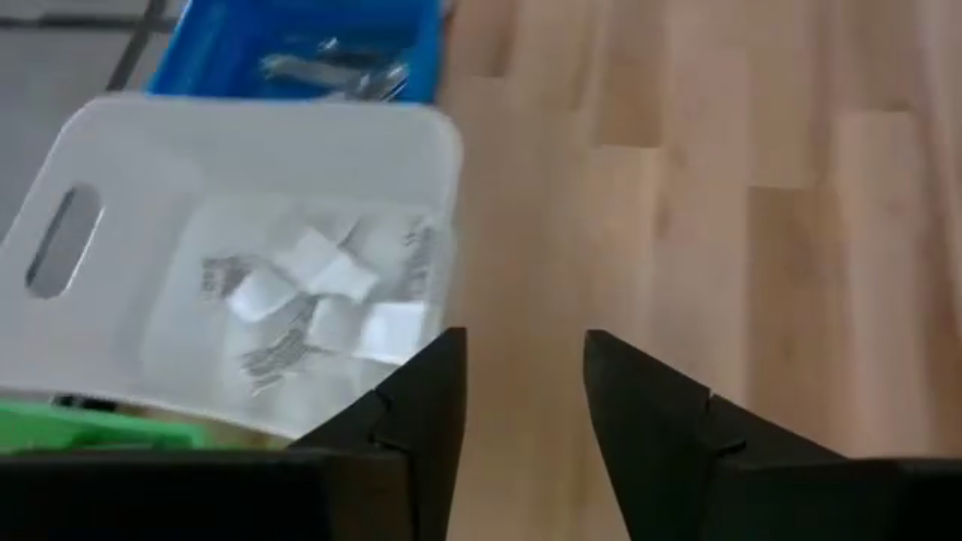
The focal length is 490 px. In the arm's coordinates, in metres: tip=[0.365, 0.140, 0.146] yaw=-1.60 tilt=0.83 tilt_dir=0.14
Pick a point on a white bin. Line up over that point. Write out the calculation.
White bin: pixel (90, 166)
Spot straight below the gripper: (558, 442)
Offset right in the picture ≈ -0.215 m
Offset up in the picture ≈ 0.121 m
Picture right, in the arm's axes = (cos(yaw), sin(yaw)) = (cos(-1.60), sin(-1.60)) = (-0.029, -1.000)
Picture up, in the arm's axes = (-sin(yaw), cos(yaw)) = (1.000, -0.029)
Move = offset right × picture right + offset up × picture up = -0.215 × (-0.029, -1.000) + 0.121 × (1.000, -0.029) = (0.127, 0.211) m
Target = tip + move = (0.365, 0.140) + (0.127, 0.211) = (0.492, 0.351) m
Distance to move = √(0.127² + 0.211²) = 0.246 m
Lined up to begin with (within 0.02 m)? 0.246 ≥ 0.02, so no
